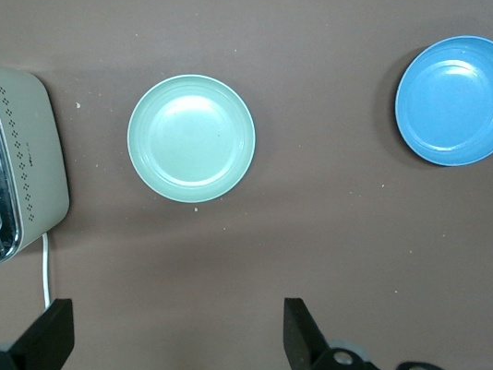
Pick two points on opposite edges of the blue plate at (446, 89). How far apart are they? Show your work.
Physical span ≈ 19.3 cm
Opposite edges: (444, 40), (444, 164)
Span in the image = 164 - 40 = 124 px
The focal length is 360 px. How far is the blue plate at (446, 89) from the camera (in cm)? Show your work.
Depth = focal length × physical span / span in the image = 360 × 19.3 / 124 = 56.0 cm
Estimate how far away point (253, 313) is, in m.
0.62
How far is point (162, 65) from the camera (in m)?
0.56
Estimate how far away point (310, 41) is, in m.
0.56
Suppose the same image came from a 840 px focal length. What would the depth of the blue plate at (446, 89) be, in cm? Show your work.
Depth = focal length × physical span / span in the image = 840 × 19.3 / 124 = 130.7 cm
